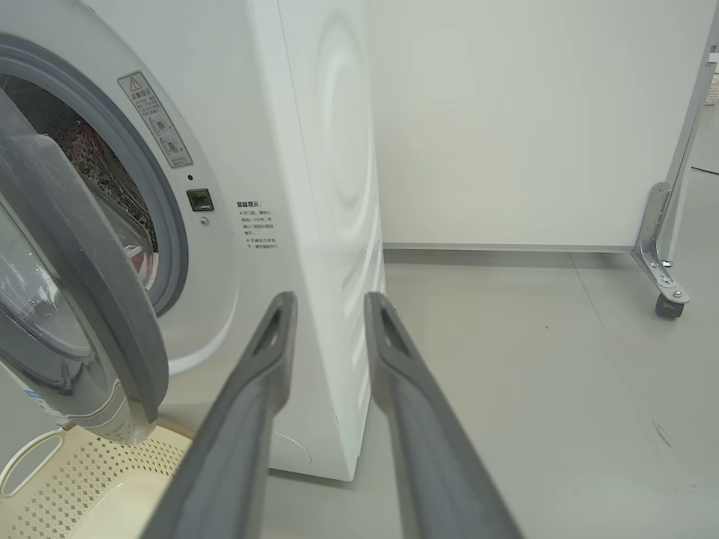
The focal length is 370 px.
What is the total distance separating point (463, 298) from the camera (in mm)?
858

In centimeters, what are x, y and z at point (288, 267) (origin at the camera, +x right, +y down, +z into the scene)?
(-5.9, -0.1, 30.7)

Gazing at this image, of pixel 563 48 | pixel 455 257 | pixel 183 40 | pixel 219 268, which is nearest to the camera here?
pixel 183 40

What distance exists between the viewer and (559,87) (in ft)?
2.257

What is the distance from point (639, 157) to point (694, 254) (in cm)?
36.0

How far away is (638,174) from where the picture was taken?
758mm

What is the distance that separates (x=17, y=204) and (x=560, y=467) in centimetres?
66.0

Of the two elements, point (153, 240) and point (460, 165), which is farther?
point (460, 165)

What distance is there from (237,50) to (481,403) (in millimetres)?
609

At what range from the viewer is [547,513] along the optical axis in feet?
1.612

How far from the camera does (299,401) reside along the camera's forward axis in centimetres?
41.1

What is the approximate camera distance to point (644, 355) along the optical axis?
693mm

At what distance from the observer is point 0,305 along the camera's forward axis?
37.8cm

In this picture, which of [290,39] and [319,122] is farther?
[319,122]

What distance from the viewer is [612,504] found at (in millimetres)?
498

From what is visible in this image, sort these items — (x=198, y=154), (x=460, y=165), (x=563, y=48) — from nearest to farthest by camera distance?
1. (x=198, y=154)
2. (x=563, y=48)
3. (x=460, y=165)

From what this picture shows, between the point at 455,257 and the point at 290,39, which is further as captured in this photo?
the point at 455,257

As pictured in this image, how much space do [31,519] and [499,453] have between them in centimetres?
64.3

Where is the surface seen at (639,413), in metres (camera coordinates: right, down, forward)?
(0.425, 0.220, 0.602)

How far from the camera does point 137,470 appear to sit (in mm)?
528

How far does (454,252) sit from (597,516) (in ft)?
2.091

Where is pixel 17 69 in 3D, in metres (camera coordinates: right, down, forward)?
(-0.259, -0.154, 0.243)

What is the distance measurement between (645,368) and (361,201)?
569mm
